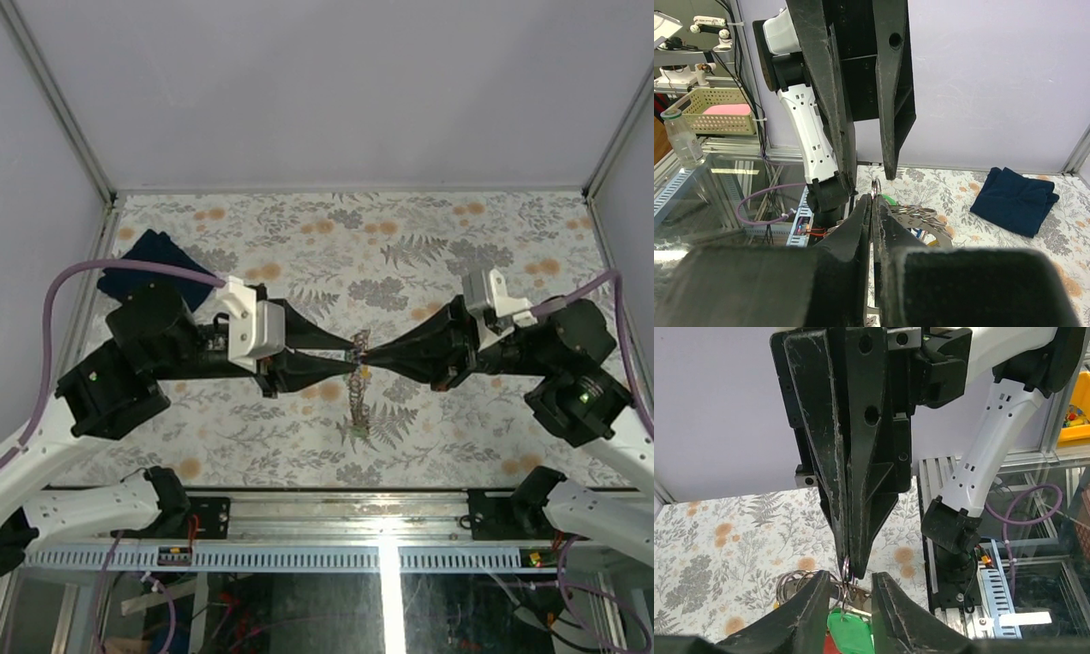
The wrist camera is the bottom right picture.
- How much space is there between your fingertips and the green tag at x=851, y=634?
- 3.2 centimetres.
